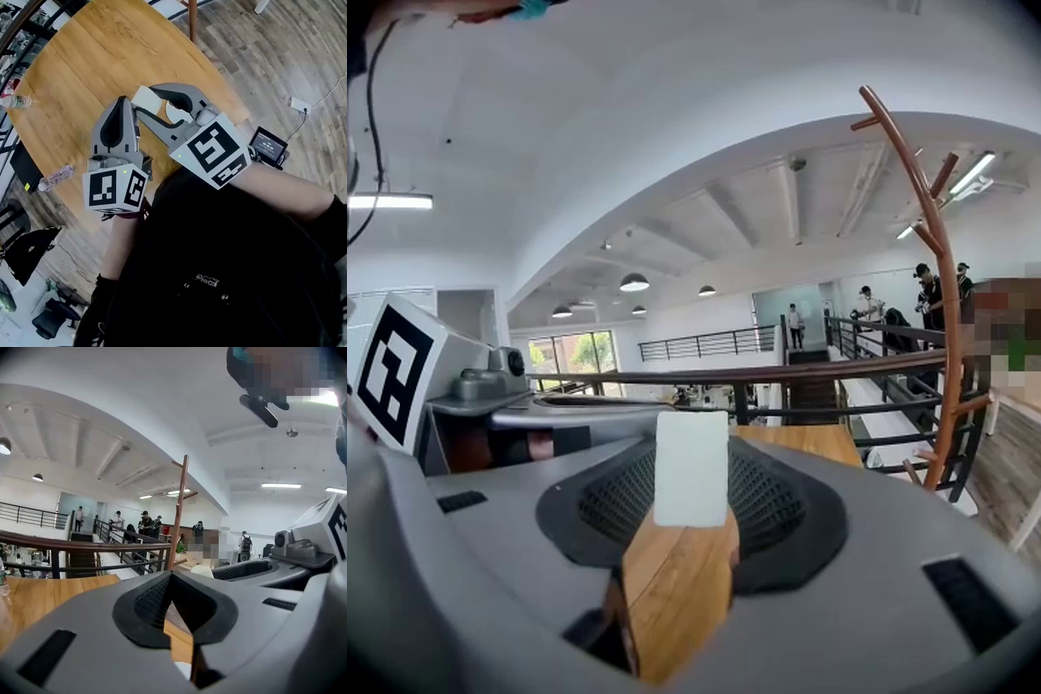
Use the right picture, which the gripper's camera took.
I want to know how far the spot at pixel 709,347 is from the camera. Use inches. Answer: 266.1 in
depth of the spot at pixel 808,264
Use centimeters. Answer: 530.2 cm
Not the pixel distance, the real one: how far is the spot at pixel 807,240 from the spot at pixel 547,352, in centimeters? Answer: 846.7 cm
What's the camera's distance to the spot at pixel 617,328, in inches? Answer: 268.6 in
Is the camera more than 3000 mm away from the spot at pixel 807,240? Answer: yep
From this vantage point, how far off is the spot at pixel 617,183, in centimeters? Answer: 111.5 cm
